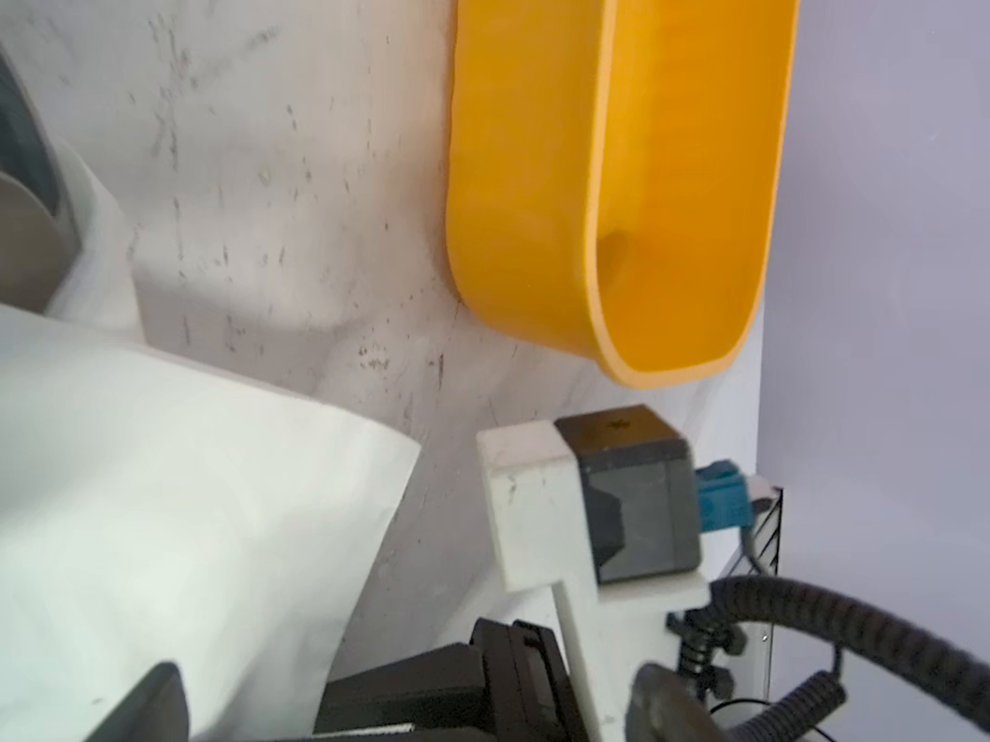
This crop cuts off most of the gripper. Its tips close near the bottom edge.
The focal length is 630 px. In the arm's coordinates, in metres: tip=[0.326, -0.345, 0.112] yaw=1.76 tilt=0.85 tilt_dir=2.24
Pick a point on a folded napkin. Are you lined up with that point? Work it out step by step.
Folded napkin: at (136, 489)
Going straight down, the gripper lands at: (150, 530)
Error right in the picture ~ -0.003 m
Error up in the picture ~ 0.011 m
Picture right, in the arm's axes = (cos(yaw), sin(yaw)) = (cos(1.76), sin(1.76)) = (-0.188, 0.982)
Picture up, in the arm's axes = (-sin(yaw), cos(yaw)) = (-0.982, -0.188)
Move = error right * picture right + error up * picture up = -0.003 * (-0.188, 0.982) + 0.011 * (-0.982, -0.188) = (-0.010, -0.005) m
New position = tip + move = (0.326, -0.345) + (-0.010, -0.005) = (0.316, -0.350) m
Distance to move = sqrt((-0.010)**2 + (-0.005)**2) = 0.011 m
Lined up (within 0.02 m)? 0.011 < 0.02, so yes
